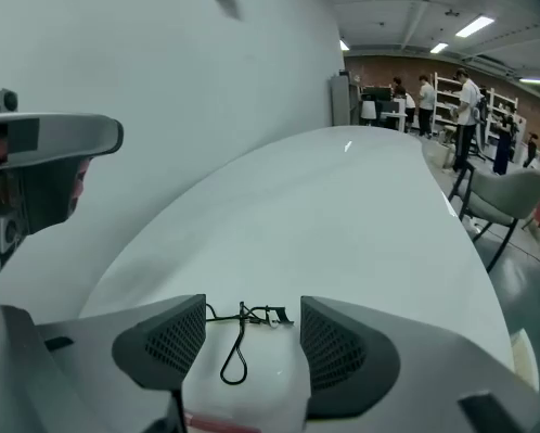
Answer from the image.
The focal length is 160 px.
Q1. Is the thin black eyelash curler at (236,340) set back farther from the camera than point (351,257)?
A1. No

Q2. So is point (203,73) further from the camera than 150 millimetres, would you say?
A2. Yes

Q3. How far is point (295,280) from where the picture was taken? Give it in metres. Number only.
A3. 0.177

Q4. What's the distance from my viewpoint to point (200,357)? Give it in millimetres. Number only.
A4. 119

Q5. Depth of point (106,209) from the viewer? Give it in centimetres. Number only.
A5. 24.2

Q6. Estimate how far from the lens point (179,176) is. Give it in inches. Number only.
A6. 14.7

